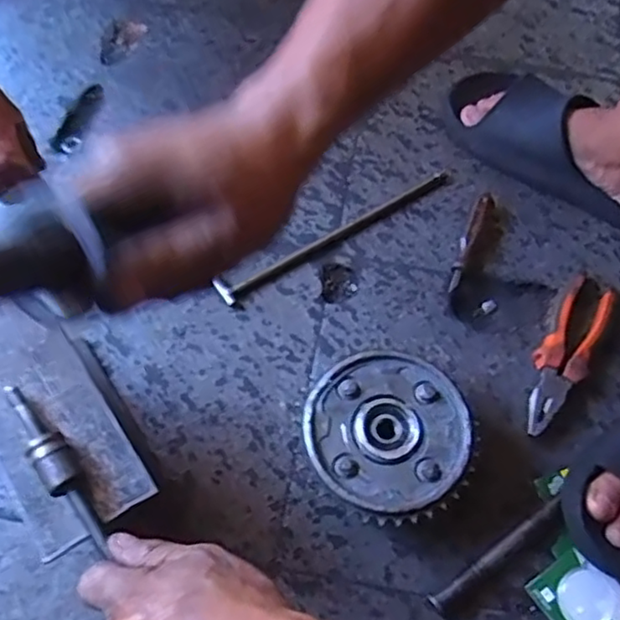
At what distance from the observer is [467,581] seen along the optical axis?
0.50m

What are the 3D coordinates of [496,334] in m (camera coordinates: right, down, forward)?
(0.177, 0.024, 0.613)

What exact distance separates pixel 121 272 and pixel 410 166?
0.50 m

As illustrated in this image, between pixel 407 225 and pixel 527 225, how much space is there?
0.12m

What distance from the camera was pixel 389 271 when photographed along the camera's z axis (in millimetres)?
641

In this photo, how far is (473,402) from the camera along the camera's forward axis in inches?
23.03

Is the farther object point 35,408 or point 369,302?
point 369,302

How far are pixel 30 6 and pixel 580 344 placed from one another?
0.70 meters

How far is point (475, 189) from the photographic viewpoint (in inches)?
26.90

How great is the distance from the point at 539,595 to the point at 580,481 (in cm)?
9.7

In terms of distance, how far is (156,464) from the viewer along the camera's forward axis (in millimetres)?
544

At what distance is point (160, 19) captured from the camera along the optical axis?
76.9 centimetres

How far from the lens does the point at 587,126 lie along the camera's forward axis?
623 mm

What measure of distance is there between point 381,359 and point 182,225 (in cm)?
30.2

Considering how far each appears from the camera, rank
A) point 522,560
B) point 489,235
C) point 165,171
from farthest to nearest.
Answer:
point 489,235 > point 522,560 > point 165,171

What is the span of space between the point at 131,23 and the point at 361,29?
53.5 centimetres

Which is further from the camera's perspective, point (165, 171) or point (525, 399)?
point (525, 399)

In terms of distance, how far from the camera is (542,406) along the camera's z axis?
22.16 inches

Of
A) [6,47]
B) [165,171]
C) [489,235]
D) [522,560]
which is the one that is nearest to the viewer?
[165,171]

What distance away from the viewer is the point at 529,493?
547 millimetres

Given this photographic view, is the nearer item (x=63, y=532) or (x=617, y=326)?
(x=63, y=532)

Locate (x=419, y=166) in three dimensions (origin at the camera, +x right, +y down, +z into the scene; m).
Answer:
(0.116, -0.152, 0.695)

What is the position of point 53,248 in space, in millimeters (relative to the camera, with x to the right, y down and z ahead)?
(-93, -22, 241)
